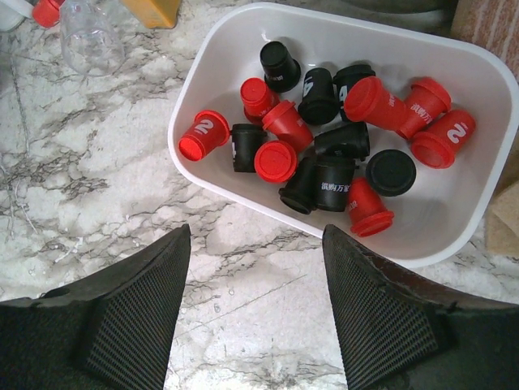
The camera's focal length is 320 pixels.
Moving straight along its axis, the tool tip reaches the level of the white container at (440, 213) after 7 centimetres.
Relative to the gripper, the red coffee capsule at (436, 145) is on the right.
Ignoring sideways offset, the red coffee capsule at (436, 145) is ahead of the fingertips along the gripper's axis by 10 centimetres.
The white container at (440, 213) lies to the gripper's right.
